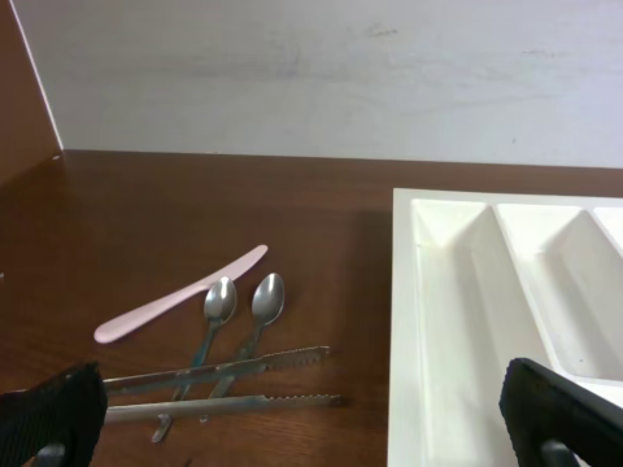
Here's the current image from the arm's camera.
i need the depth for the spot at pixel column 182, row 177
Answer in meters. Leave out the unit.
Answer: 0.589
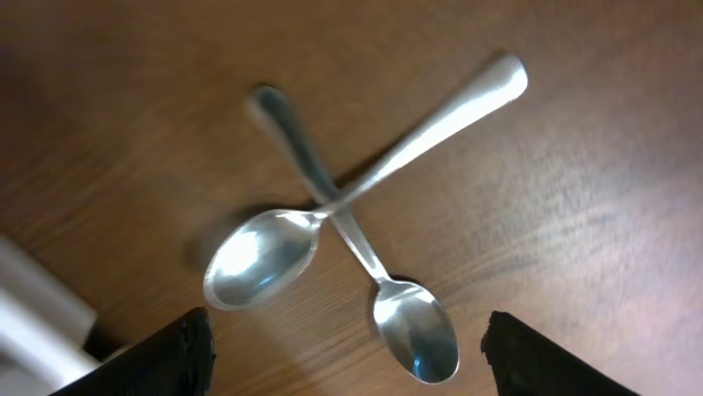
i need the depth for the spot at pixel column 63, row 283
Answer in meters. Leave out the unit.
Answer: 0.200
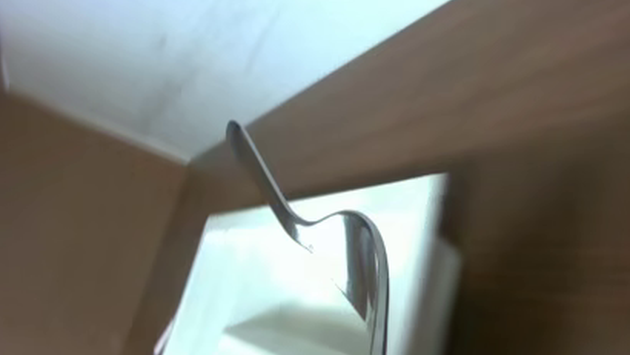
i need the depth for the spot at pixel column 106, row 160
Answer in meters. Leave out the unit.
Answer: 1.117
